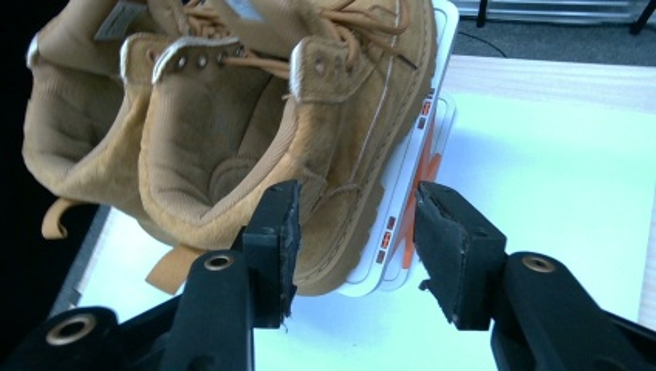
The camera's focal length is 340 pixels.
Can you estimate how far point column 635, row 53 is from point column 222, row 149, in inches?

52.2 inches

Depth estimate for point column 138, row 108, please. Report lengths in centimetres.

17.3 centimetres

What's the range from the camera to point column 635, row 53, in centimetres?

100.4 centimetres

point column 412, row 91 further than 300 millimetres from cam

no

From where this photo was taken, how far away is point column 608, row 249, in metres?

0.344 metres

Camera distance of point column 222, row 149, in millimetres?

203 millimetres

